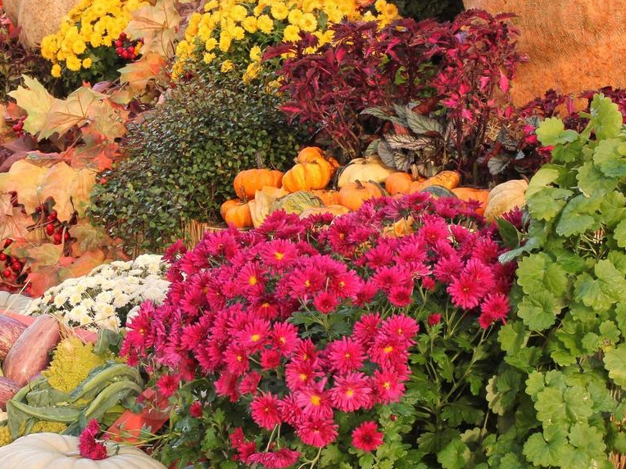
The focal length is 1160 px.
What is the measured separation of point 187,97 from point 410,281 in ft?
8.70

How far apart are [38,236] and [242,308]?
270 cm

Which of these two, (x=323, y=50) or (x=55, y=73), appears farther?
(x=55, y=73)

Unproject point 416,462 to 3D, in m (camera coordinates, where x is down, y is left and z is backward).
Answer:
(0.48, -0.22, -2.45)

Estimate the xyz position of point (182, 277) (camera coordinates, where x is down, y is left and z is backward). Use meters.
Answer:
(0.10, 0.31, -2.71)

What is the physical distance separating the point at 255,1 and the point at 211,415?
9.75 ft

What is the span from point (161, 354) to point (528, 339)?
0.81 m

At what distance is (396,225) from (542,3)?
5.34 ft

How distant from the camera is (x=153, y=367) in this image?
109 inches

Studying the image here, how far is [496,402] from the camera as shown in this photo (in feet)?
7.83

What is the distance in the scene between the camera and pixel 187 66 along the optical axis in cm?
527

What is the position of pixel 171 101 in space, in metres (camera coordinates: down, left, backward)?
(-0.57, 0.60, -4.89)

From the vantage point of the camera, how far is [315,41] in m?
4.36

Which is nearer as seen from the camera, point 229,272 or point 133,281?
point 229,272

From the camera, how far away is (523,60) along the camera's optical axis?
12.6ft

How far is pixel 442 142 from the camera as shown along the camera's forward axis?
3851 millimetres

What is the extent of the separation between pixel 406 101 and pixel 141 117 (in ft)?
4.94

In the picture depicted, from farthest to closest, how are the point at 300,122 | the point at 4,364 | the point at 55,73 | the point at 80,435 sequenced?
the point at 55,73, the point at 300,122, the point at 4,364, the point at 80,435

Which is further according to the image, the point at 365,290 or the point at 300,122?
the point at 300,122

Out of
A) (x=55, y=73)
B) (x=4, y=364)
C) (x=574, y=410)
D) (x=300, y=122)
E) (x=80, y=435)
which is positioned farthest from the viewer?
(x=55, y=73)

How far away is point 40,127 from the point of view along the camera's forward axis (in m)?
5.54

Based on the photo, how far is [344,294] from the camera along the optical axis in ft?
7.73

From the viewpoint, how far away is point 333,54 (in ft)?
13.1
